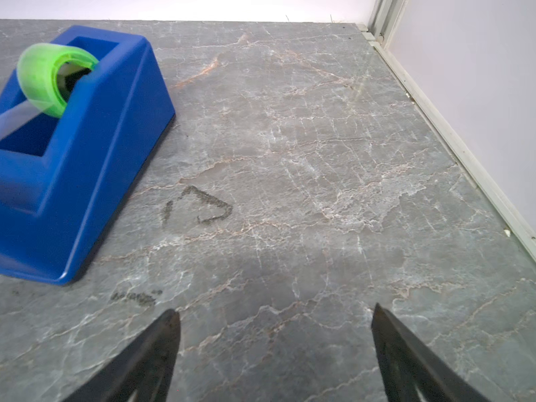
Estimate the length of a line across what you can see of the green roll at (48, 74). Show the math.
Physical span ≈ 3.5 cm
Edge pixels: (30, 102), (68, 46)
Apparent span = √((68 − 30)² + (102 − 46)²) = 68 px
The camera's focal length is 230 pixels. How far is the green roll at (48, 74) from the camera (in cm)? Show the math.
Distance = focal length × physical span ÷ apparent span = 230 × 3.5 ÷ 68 = 11.8 cm
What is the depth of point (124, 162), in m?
0.152
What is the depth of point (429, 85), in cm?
27.2
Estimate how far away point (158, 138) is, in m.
0.186
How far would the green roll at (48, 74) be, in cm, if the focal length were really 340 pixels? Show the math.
Distance = focal length × physical span ÷ apparent span = 340 × 3.5 ÷ 68 = 17.5 cm
